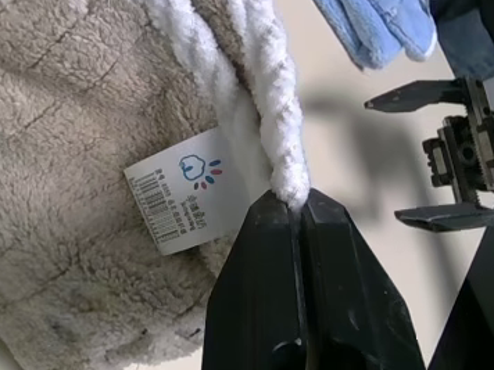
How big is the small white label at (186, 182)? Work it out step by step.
Physical size ≈ 2.4 cm
Endpoints: (171, 147), (211, 241)
Size in pixels = √((211 − 171)² + (241 − 147)²) = 102 px
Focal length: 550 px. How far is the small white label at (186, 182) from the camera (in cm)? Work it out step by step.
Distance from the camera = focal length × physical size / size in pixels = 550 × 2.4 / 102 = 12.9 cm
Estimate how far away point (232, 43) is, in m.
0.112
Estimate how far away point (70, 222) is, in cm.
14.2
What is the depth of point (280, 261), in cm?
8.7
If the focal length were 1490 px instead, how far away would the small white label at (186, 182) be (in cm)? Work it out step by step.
Distance from the camera = focal length × physical size / size in pixels = 1490 × 2.4 / 102 = 35.1 cm
